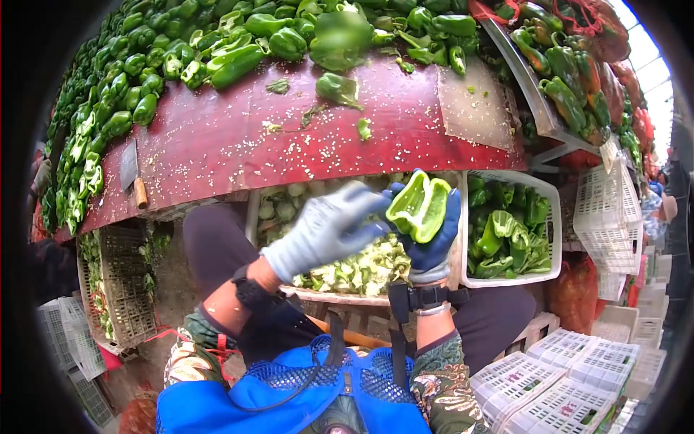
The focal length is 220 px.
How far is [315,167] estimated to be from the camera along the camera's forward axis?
1.338ft

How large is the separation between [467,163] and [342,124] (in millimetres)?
296

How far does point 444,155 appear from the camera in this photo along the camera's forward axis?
460 mm

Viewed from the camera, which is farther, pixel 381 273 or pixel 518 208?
pixel 518 208

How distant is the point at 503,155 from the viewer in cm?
50.3

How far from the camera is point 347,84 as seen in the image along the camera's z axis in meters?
0.414

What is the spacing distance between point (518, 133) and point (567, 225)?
57.8 centimetres

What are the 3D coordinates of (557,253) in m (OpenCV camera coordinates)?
(0.731, 0.112, 0.612)

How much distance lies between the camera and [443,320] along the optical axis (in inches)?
11.85

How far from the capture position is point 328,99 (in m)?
0.416

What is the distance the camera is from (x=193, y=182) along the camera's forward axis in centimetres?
35.8

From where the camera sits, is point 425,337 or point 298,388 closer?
point 298,388

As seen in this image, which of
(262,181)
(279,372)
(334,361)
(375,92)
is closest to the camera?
(279,372)

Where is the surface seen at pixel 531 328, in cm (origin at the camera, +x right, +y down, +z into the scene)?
(77.5, 48.9, 74.2)

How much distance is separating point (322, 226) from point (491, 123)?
552 millimetres

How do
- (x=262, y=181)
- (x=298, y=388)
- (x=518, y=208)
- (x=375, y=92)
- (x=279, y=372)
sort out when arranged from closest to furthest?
(x=298, y=388) < (x=279, y=372) < (x=262, y=181) < (x=375, y=92) < (x=518, y=208)

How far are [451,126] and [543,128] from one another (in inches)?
9.34

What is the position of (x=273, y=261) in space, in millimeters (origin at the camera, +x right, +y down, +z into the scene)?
(-104, 42, 233)

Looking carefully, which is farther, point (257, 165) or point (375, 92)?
point (375, 92)

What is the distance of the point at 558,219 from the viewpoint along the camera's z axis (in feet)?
2.035

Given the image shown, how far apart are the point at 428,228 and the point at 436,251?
0.036 m

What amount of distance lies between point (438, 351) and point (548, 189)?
779 millimetres

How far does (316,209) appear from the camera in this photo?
246 mm
